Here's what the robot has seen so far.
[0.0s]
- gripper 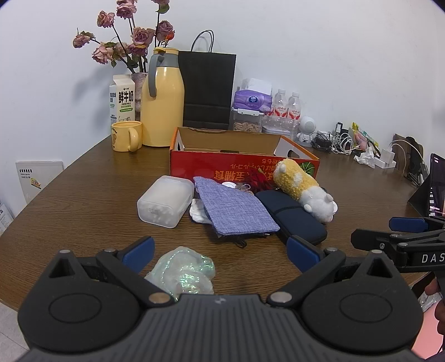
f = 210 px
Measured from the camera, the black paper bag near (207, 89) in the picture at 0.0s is 69.0 centimetres away.
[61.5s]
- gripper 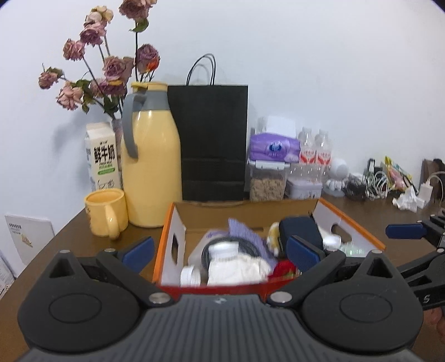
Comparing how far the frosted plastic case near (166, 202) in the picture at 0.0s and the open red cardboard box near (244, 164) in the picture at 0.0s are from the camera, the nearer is the frosted plastic case.
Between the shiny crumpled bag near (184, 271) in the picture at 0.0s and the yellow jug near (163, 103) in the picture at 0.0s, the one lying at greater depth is the yellow jug.
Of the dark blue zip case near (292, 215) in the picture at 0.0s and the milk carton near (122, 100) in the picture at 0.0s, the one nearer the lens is the dark blue zip case.
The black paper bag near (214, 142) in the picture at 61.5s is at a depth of 54.4 centimetres.
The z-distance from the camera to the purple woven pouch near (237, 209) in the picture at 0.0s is 29.9 centimetres.
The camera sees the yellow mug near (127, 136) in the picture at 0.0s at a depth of 53.7 centimetres.
